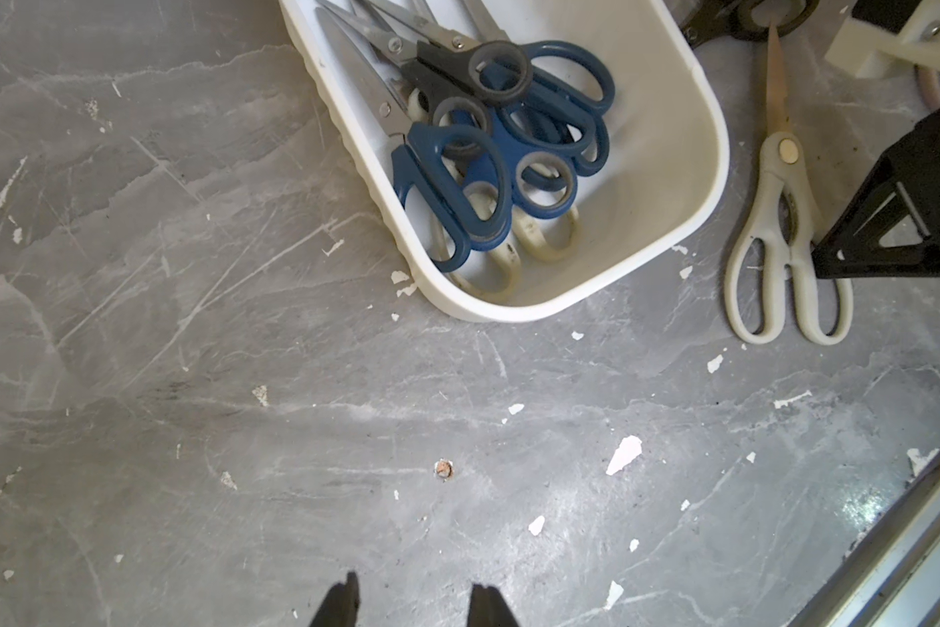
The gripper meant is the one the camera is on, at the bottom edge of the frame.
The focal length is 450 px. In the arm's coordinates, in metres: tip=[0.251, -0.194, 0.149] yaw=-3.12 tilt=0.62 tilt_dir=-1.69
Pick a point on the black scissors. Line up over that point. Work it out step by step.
Black scissors: at (722, 16)
Where the gripper would land: (378, 504)
Error right in the image ≈ 0.218 m
Error up in the image ≈ 0.283 m
Image right, in the arm's axes = (cos(yaw), sin(yaw)) = (cos(-3.12), sin(-3.12)) = (-1.000, -0.022)
Image up, in the arm's axes = (-sin(yaw), cos(yaw)) = (0.022, -1.000)
Move = error right × image right + error up × image up = 0.218 × (-1.000, -0.022) + 0.283 × (0.022, -1.000) = (-0.212, -0.288) m
Goal = tip + move = (0.251, -0.194) + (-0.212, -0.288) = (0.039, -0.482) m
Distance to move = √((-0.212)² + (-0.288)²) = 0.358 m
Lined up already (within 0.02 m)? 0.358 ≥ 0.02, so no
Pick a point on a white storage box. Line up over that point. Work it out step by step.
White storage box: at (651, 197)
Where the gripper would land: (378, 504)
Error right in the image ≈ 0.140 m
Error up in the image ≈ 0.149 m
Image right, in the arm's axes = (cos(yaw), sin(yaw)) = (cos(-3.12), sin(-3.12)) = (-1.000, -0.022)
Image up, in the arm's axes = (-sin(yaw), cos(yaw)) = (0.022, -1.000)
Move = error right × image right + error up × image up = 0.140 × (-1.000, -0.022) + 0.149 × (0.022, -1.000) = (-0.137, -0.152) m
Goal = tip + move = (0.251, -0.194) + (-0.137, -0.152) = (0.114, -0.346) m
Distance to move = √((-0.137)² + (-0.152)²) = 0.205 m
Lined up already (within 0.02 m)? 0.205 ≥ 0.02, so no
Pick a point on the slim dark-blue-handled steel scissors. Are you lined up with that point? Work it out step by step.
Slim dark-blue-handled steel scissors: at (419, 142)
Where the gripper would land: (378, 504)
Error right in the image ≈ 0.018 m
Error up in the image ≈ 0.171 m
Image right, in the arm's axes = (cos(yaw), sin(yaw)) = (cos(-3.12), sin(-3.12)) = (-1.000, -0.022)
Image up, in the arm's axes = (-sin(yaw), cos(yaw)) = (0.022, -1.000)
Move = error right × image right + error up × image up = 0.018 × (-1.000, -0.022) + 0.171 × (0.022, -1.000) = (-0.014, -0.171) m
Goal = tip + move = (0.251, -0.194) + (-0.014, -0.171) = (0.237, -0.365) m
Distance to move = √((-0.014)² + (-0.171)²) = 0.172 m
Lined up (within 0.02 m)? 0.172 ≥ 0.02, so no
